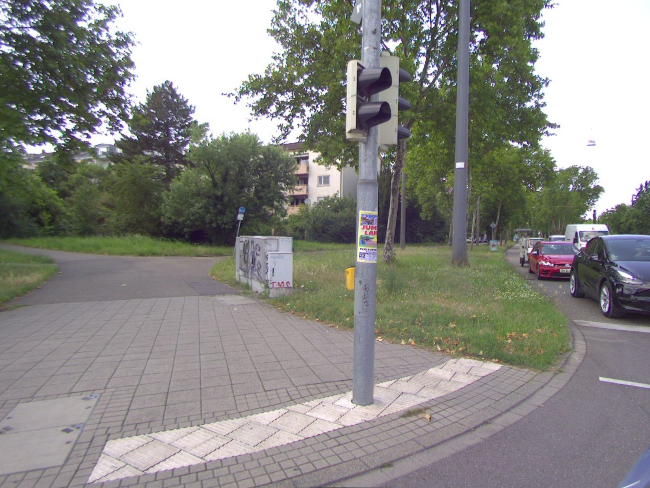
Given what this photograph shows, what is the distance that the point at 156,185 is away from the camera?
118ft

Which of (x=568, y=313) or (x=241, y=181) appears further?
(x=241, y=181)

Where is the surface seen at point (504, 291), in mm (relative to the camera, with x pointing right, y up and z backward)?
(4261, -1084, -9404)

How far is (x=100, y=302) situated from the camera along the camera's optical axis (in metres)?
9.17

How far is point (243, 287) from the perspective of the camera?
11309mm

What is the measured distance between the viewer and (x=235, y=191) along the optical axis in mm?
29109

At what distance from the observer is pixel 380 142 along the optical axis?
3.75m

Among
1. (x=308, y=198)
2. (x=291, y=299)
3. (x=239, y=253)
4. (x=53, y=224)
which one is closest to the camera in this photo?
(x=291, y=299)

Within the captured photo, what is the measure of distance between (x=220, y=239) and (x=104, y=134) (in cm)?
1774

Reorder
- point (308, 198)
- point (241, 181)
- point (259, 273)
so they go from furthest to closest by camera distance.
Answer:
point (308, 198) → point (241, 181) → point (259, 273)

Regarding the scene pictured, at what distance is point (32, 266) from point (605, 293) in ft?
58.6

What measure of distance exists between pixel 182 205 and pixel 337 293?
2352 centimetres

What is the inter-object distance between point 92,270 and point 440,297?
43.1 ft

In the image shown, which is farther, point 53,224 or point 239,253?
point 53,224

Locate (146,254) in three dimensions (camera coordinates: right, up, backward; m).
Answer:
(-9.94, -0.56, -23.10)

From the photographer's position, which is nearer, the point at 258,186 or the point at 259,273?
the point at 259,273

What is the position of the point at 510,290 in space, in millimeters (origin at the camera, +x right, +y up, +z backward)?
(3869, -939, -8243)

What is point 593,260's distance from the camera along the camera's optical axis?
890 cm

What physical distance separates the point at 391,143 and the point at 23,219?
134 feet

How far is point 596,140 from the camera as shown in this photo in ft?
88.7

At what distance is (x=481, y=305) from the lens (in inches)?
304

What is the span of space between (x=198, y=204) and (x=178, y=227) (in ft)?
18.9

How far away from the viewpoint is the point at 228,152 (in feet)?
92.6
